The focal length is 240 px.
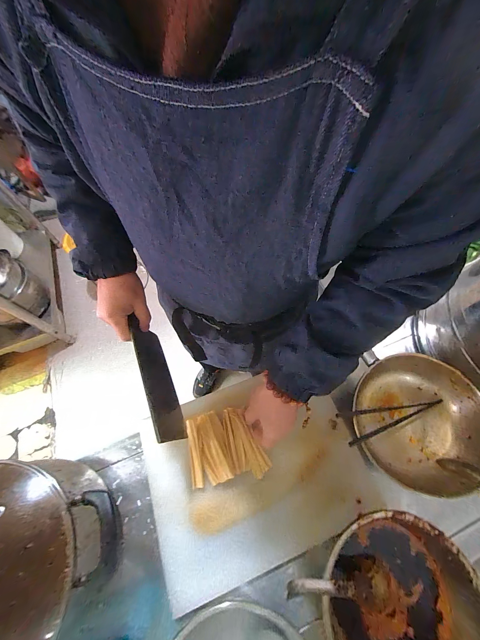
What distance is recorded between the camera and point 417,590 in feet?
1.13

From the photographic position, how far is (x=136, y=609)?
363mm

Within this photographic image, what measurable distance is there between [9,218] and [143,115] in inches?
85.65

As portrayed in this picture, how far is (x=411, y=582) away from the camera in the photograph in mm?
348

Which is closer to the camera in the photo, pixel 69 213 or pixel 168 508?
pixel 69 213

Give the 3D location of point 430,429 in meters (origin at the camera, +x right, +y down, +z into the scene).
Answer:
(0.370, 0.212, 0.462)

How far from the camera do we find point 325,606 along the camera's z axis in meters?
0.30

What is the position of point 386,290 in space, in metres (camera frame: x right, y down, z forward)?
(0.178, -0.035, 0.290)

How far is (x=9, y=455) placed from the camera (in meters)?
1.22

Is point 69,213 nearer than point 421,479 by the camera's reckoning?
Yes

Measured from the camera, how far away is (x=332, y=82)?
0.431 ft

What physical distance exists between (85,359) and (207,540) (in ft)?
4.66

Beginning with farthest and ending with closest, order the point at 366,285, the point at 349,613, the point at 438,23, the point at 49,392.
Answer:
the point at 49,392 → the point at 349,613 → the point at 366,285 → the point at 438,23

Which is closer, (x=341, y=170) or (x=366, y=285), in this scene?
(x=341, y=170)

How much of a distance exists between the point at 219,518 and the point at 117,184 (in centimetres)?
50.6

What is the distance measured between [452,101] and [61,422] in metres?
1.74

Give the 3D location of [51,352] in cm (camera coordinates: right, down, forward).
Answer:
(-116.9, 20.2, 148.3)

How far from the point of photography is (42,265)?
1600mm

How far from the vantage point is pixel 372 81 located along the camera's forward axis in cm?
12.7

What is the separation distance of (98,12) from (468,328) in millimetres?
601

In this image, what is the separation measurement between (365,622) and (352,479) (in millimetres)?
172

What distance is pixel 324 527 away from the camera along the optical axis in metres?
0.39

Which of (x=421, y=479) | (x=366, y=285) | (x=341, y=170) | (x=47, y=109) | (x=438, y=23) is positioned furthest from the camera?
(x=421, y=479)
